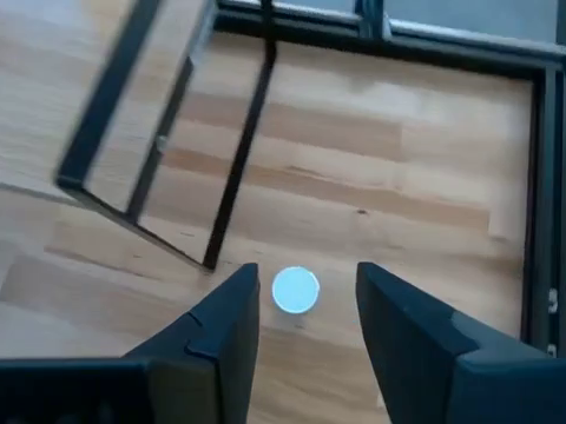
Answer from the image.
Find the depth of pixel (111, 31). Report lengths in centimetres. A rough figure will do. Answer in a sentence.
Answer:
The depth of pixel (111, 31) is 17 centimetres.
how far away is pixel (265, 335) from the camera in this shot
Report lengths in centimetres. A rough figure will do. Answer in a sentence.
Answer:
The range from the camera to pixel (265, 335) is 27 centimetres.
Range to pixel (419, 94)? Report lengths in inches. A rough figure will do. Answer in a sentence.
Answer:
Along the camera's viewing axis, pixel (419, 94) is 13 inches out.
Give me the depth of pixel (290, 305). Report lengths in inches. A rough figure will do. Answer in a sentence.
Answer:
Pixel (290, 305) is at a depth of 8 inches.
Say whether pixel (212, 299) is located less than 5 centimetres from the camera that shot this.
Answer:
No
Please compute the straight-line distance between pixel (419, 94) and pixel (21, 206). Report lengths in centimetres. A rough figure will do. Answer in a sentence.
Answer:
distance from pixel (419, 94) to pixel (21, 206) is roughly 34 centimetres
